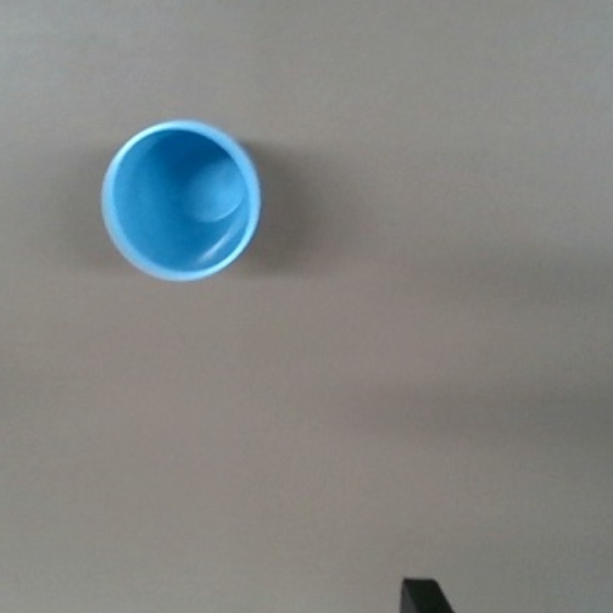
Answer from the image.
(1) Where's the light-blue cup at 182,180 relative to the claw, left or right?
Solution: left
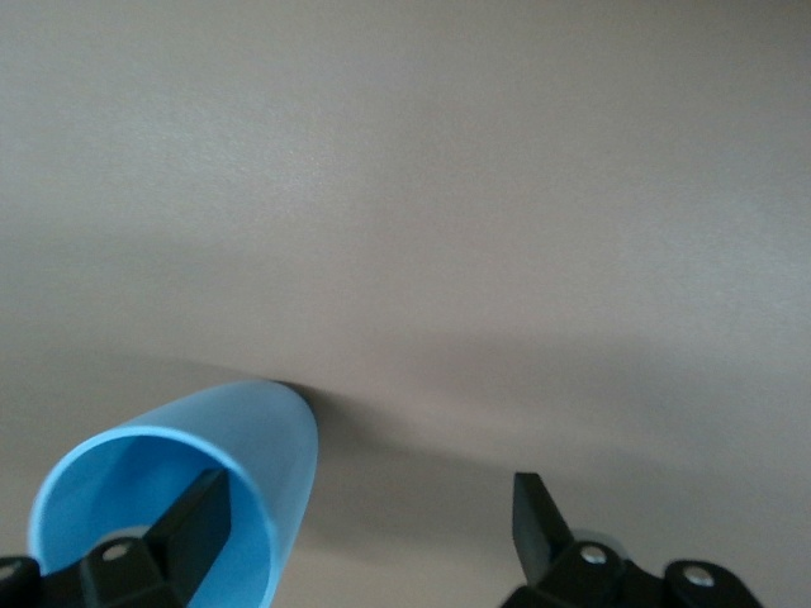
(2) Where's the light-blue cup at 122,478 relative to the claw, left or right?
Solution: left
